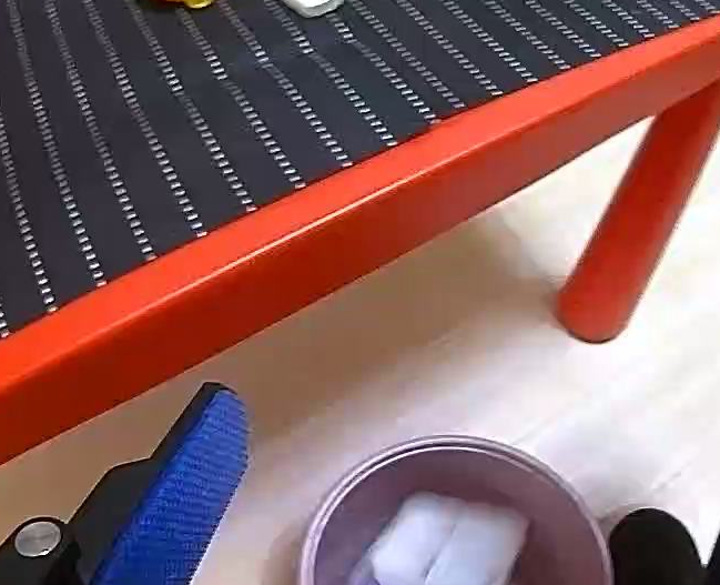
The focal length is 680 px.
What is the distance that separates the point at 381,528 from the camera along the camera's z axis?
59.2 centimetres

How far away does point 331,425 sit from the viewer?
0.69 meters

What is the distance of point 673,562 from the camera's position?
546 mm

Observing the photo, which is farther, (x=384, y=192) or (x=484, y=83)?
(x=484, y=83)

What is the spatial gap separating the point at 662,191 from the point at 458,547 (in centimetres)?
35.8

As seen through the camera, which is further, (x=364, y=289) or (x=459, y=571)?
(x=364, y=289)

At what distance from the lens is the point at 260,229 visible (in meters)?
0.24

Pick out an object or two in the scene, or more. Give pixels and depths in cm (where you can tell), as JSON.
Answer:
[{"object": "translucent bin", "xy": [326, 581]}, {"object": "dark striped mat", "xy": [82, 123], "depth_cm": 26.3}]

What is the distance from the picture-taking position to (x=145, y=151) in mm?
254

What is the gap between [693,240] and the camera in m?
0.81

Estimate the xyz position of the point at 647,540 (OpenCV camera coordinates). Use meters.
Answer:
(0.254, 0.238, 0.566)

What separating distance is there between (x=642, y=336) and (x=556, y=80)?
1.759ft

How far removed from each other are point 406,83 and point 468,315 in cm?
50.2

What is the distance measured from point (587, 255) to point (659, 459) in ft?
0.77

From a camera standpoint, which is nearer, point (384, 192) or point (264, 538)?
point (384, 192)

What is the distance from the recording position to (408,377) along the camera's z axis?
71.8cm

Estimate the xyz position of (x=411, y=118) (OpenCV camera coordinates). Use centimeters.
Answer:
(1.9, -6.9, 26.4)

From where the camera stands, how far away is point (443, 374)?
0.72 m
